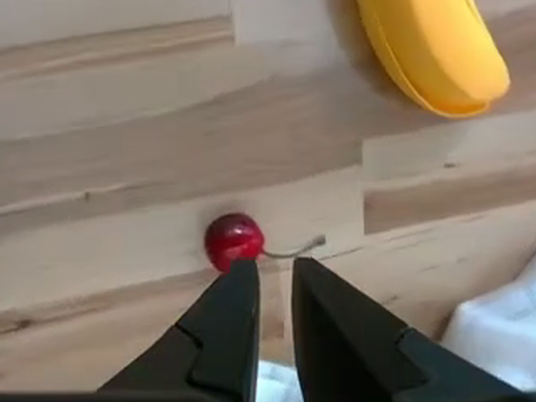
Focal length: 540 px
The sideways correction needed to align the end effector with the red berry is 1.2 centimetres to the left.
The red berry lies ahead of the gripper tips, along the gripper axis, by 9.9 centimetres.
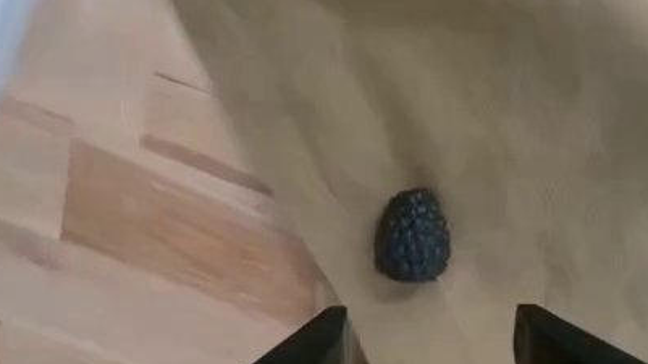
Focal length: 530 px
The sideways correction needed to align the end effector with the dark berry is 0.4 centimetres to the left.
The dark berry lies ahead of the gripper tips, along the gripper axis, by 4.5 centimetres.
